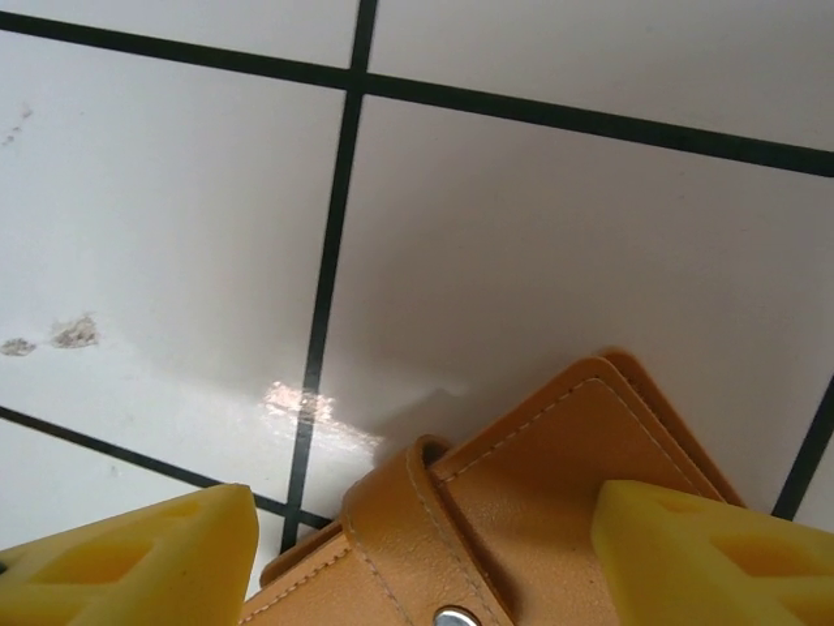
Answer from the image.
Aiming the tool tip at the strap at (400, 531) without moving forward requires 0.5 centimeters to the left and 0.3 centimeters down.
